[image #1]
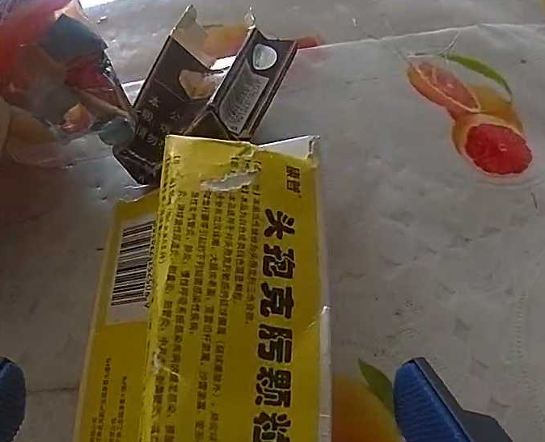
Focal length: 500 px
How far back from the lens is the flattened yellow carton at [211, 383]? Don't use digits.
ten centimetres
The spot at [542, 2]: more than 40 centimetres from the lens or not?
no
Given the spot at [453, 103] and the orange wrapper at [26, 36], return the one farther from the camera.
the spot at [453, 103]
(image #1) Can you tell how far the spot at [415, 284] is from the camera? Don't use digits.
sixteen centimetres
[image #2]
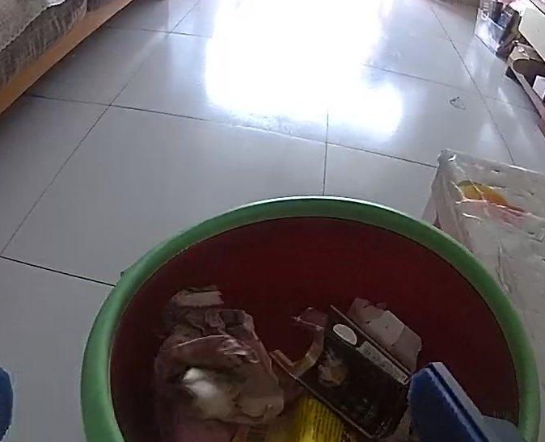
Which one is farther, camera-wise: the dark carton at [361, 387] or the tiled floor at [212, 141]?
the tiled floor
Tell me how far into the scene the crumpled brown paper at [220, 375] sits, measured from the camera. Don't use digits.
twenty-seven centimetres
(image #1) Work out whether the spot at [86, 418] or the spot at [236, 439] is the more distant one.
the spot at [86, 418]
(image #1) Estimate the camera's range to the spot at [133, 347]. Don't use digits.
thirteen centimetres
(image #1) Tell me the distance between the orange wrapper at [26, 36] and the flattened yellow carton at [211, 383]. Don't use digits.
twelve centimetres
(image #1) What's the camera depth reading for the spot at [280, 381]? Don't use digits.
ten centimetres
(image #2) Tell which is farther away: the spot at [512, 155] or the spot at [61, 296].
the spot at [512, 155]
